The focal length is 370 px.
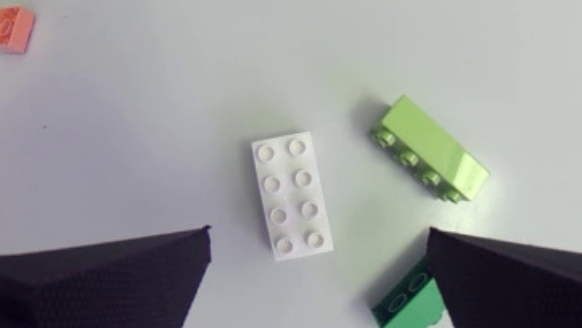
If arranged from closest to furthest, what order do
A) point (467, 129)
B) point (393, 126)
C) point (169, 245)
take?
1. point (169, 245)
2. point (393, 126)
3. point (467, 129)

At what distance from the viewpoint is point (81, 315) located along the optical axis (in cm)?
5.6

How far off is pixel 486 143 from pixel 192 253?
0.591ft

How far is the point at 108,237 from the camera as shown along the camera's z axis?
0.686ft

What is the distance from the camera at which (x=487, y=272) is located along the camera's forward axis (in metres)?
0.077

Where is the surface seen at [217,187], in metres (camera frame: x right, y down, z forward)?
(-0.042, 0.013, 0.207)

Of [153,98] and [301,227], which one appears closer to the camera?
[301,227]

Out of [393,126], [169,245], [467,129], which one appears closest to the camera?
[169,245]

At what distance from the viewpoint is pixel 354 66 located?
20.6 cm

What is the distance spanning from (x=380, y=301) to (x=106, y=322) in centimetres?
17.0

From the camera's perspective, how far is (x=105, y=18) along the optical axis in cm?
21.5

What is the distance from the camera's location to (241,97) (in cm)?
20.8

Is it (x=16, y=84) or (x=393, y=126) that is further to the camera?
(x=16, y=84)

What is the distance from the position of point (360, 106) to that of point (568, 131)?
0.491 ft

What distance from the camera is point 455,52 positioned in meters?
0.203

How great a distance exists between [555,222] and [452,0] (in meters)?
0.164

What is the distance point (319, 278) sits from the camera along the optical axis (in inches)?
7.98

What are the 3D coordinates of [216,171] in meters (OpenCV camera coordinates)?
(-0.043, 0.004, 0.207)

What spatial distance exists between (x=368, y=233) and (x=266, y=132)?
0.082 metres

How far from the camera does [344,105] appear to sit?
0.205m

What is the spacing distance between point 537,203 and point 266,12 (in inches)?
8.35

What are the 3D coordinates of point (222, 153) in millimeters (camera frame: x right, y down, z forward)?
(-39, -6, 207)
